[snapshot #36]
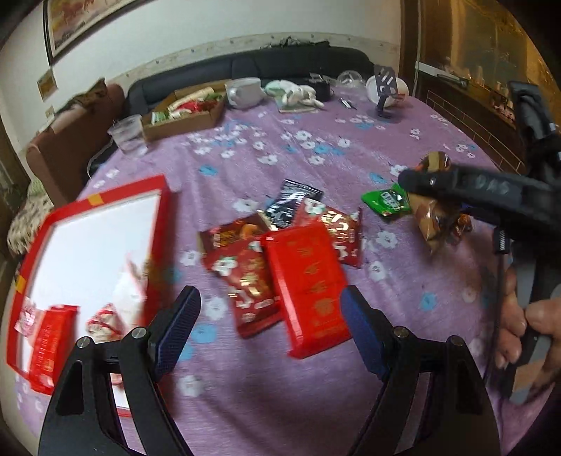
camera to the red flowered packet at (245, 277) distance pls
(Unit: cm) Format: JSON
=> {"answer_cm": 15.7}
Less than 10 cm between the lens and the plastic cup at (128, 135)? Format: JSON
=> {"answer": false}
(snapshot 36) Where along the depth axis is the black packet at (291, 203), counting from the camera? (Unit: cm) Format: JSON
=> {"answer_cm": 21.5}
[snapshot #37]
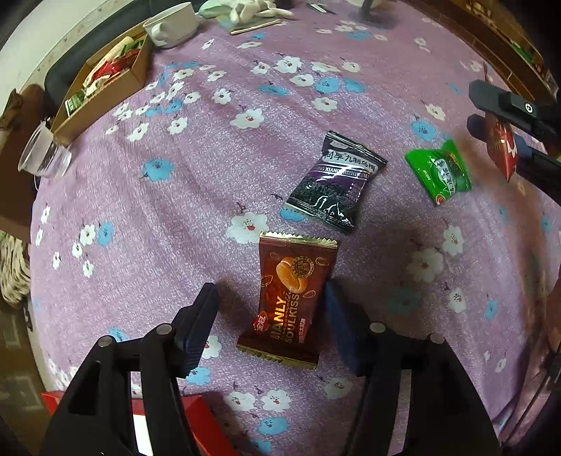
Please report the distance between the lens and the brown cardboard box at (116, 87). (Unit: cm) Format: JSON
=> {"answer_cm": 18.4}
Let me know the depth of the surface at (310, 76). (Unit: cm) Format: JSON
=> {"answer_cm": 16.2}
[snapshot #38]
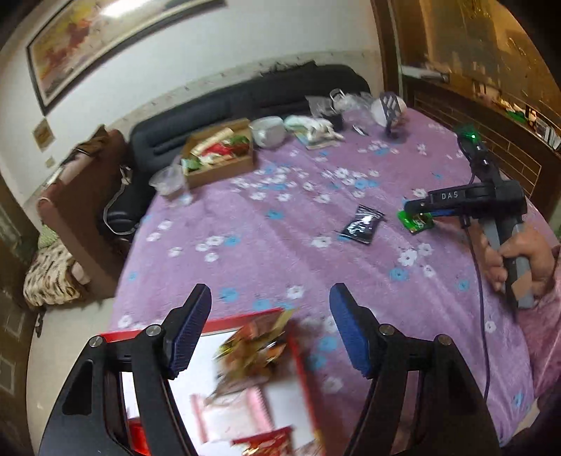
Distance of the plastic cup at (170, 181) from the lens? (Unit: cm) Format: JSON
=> {"answer_cm": 40.0}
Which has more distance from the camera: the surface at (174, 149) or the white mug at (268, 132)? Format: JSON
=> {"answer": "surface at (174, 149)"}
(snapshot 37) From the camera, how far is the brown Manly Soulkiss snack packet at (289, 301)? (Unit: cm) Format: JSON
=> {"answer_cm": 10.5}
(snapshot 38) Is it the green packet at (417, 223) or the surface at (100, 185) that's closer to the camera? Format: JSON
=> {"answer": "green packet at (417, 223)"}
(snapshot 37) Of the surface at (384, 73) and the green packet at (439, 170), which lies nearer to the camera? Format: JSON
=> {"answer": "green packet at (439, 170)"}
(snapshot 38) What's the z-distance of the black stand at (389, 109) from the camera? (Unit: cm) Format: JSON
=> {"answer_cm": 42.2}
